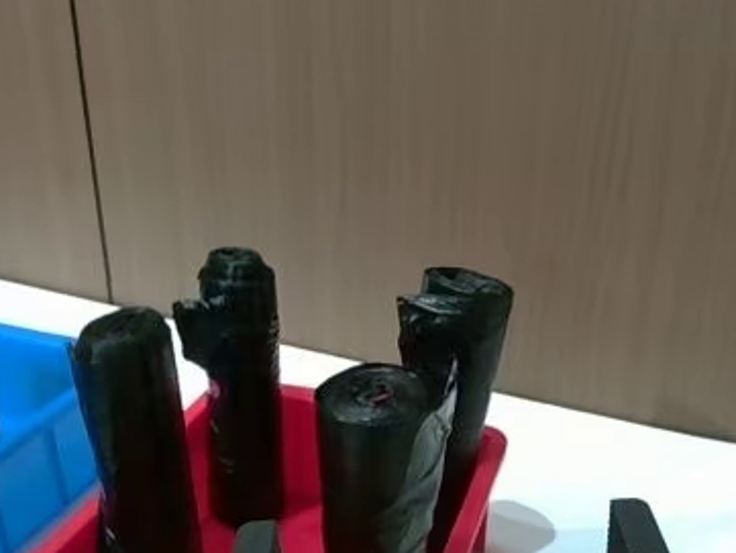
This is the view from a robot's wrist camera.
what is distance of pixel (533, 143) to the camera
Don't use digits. Fifty-four centimetres
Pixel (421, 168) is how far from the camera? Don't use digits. Fifty-eight centimetres
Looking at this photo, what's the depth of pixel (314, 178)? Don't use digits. Sixty-two centimetres
